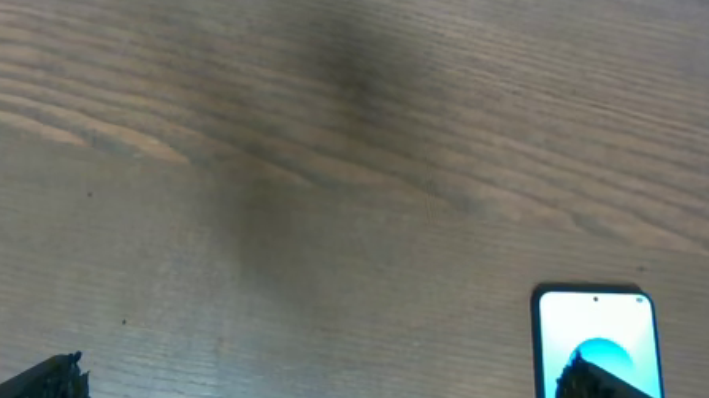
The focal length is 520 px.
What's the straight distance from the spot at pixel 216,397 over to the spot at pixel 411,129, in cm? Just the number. 19.7
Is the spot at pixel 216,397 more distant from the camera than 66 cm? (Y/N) N
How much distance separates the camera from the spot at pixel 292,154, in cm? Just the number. 31.4
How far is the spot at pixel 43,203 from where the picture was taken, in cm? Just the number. 28.1
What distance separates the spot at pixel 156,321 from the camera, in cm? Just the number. 27.7
